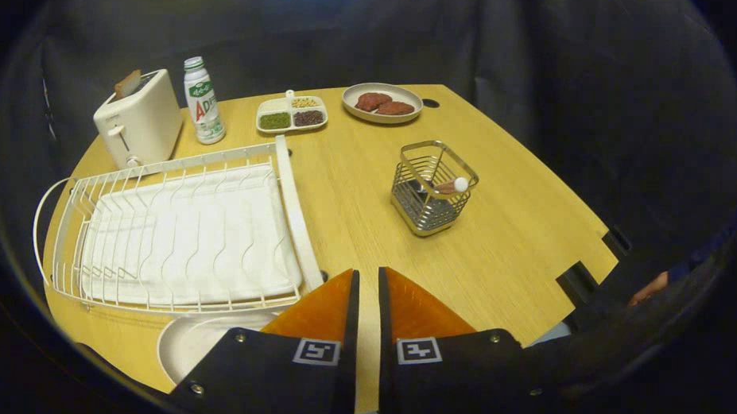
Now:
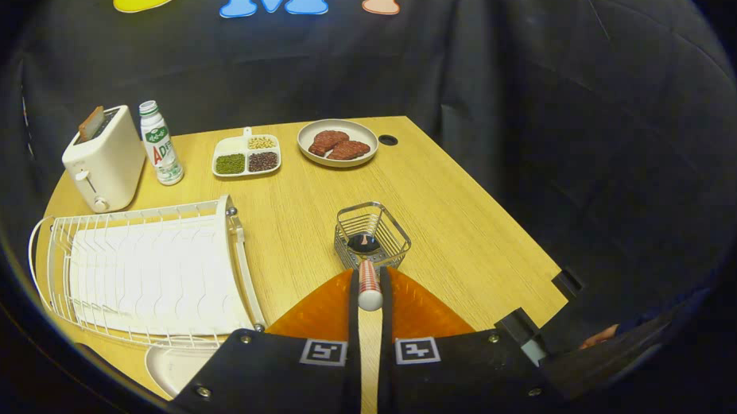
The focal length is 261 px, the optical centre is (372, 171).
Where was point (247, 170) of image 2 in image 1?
[293, 126]
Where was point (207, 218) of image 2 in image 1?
[256, 168]
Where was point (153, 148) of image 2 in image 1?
[195, 103]
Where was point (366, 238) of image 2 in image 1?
[424, 184]
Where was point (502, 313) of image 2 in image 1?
[564, 266]
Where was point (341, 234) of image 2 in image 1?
[401, 178]
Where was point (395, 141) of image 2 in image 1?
[437, 105]
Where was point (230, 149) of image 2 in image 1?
[273, 109]
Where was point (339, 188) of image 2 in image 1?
[389, 142]
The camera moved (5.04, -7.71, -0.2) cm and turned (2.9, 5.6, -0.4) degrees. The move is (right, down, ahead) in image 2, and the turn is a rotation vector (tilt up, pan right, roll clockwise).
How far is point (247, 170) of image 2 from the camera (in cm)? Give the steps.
Same point in image 1: (293, 126)
Lens distortion: too large to triangulate
Estimated depth ≈ 50.1 cm
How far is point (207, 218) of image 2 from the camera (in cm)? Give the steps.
Same point in image 1: (256, 168)
Lens distortion: too large to triangulate
Estimated depth ≈ 37.3 cm
